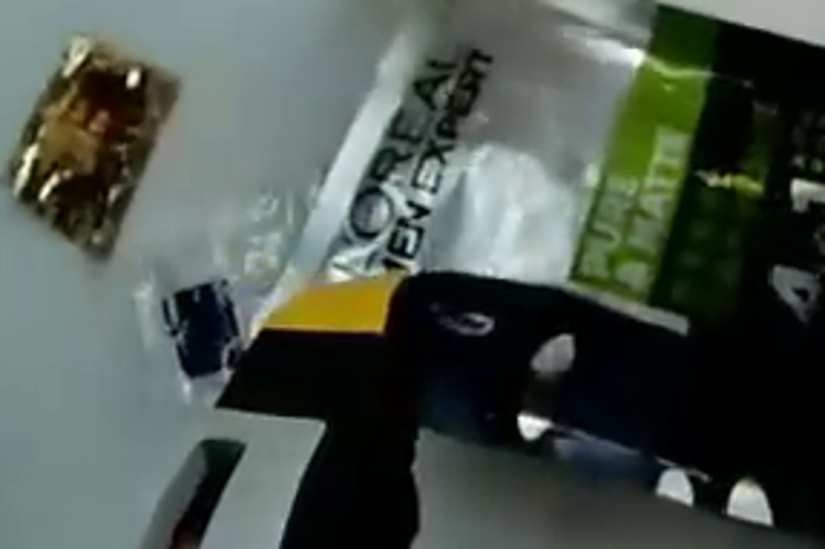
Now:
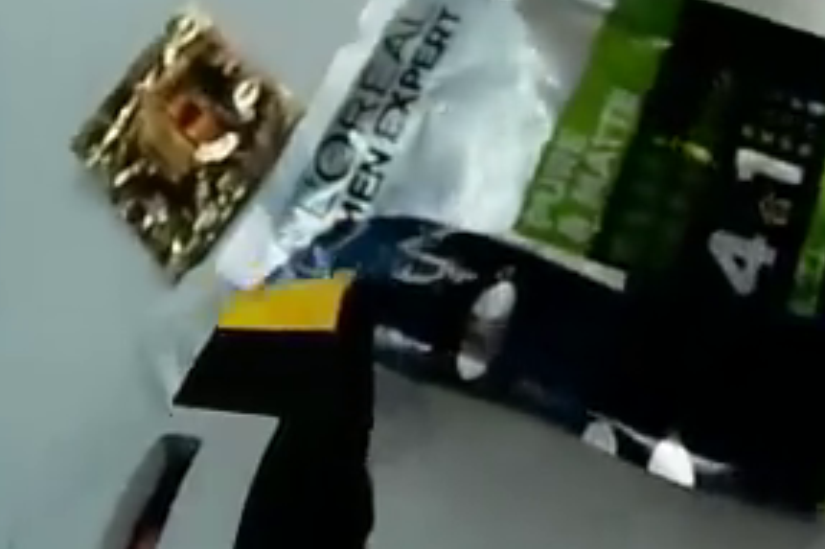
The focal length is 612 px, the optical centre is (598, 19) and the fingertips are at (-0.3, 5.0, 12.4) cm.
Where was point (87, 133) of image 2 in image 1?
[11, 162]
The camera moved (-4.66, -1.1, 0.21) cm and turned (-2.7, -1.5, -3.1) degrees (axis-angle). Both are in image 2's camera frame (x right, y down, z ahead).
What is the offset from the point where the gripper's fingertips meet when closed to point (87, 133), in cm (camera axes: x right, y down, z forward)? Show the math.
Match in image 1: (11, 162)
Lens distortion: too large to triangulate
Estimated depth ≈ 13.8 cm
Right of the camera ≈ -15.9 cm
Down from the camera ≈ 3.6 cm
From the fingertips = (right, down, depth) - fingertips = (-15.9, 3.6, 13.8) - (-0.3, 5.0, 12.4) = (-15.6, -1.4, 1.4) cm
If I closed now, would that point be between the fingertips? no
